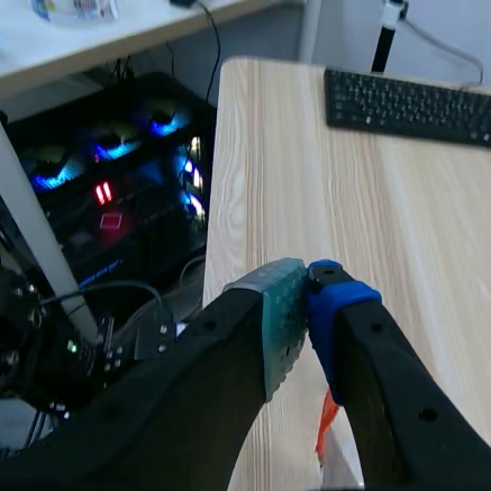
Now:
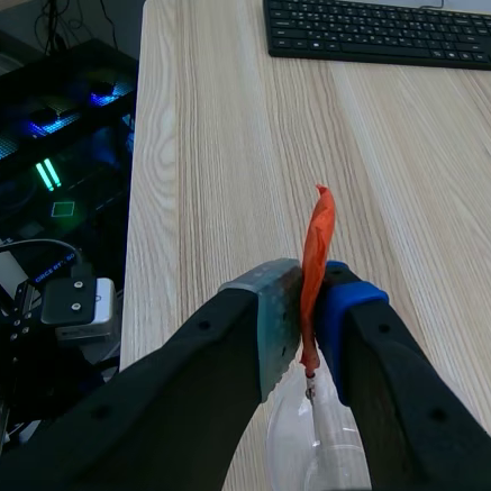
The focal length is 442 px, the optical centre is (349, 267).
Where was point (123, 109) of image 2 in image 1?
[180, 140]
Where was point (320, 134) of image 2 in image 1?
[367, 207]
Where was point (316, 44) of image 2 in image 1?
[368, 120]
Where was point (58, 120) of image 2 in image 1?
[122, 146]
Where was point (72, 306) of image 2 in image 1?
[159, 347]
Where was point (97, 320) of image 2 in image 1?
hidden
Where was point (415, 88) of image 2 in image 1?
[451, 167]
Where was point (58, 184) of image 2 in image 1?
[109, 198]
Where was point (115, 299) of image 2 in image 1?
hidden
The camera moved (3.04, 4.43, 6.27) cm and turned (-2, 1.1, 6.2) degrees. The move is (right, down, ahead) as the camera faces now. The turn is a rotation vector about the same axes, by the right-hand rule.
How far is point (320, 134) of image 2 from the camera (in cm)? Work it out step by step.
In image 1: (367, 207)
Lens distortion: small
Corrected for the turn = (367, 207) rotated by (2, -1.1, -6.2) degrees = (351, 190)
Shift in y = 190 - 134 = 56 px
Pixels from centre = 190 - 267 = -77 px
Depth = (focal length · move down - pixels from centre · move ahead) / shift = (442 · 4.43 - (-77) · 6.27) / 56 = (1958.06 - (-482.79)) / 56 = 2440.85 / 56 = 43.6 cm
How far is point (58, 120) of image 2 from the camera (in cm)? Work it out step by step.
In image 1: (122, 146)
Lens distortion: too large to triangulate
Estimated depth ≈ 73.3 cm
